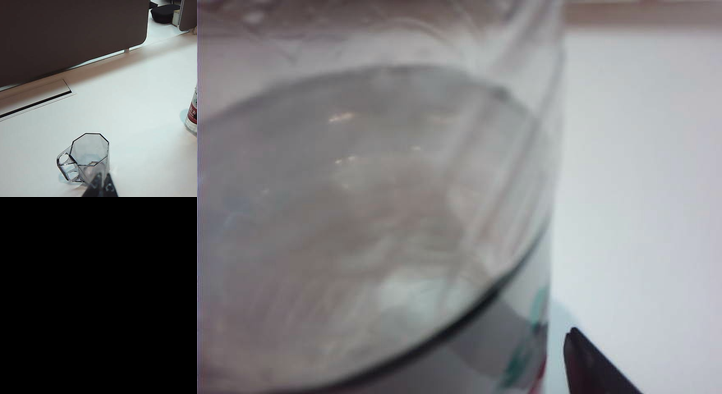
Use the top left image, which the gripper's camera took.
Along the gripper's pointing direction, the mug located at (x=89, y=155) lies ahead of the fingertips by 0.284 metres.
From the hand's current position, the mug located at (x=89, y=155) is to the left.
